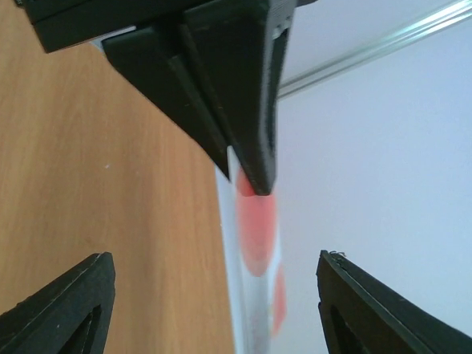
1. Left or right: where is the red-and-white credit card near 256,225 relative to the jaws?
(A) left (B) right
(B)
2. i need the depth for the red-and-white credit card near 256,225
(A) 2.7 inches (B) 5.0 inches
(B)
